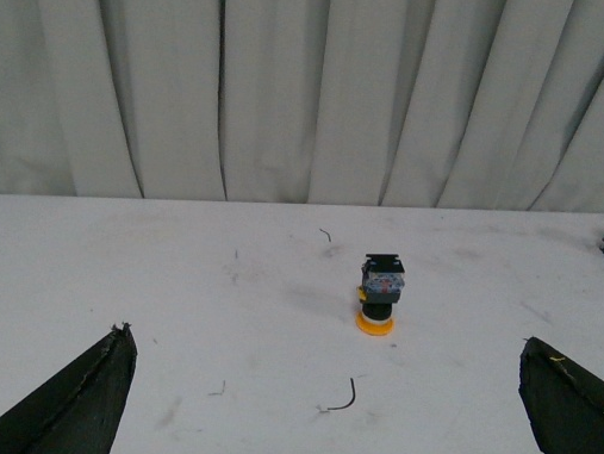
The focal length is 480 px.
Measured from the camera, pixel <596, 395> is 8.3 cm away.
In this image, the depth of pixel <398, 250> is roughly 61.5 cm.
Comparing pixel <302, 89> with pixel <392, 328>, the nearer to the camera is pixel <392, 328>.
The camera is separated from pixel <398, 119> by 62.9 cm.
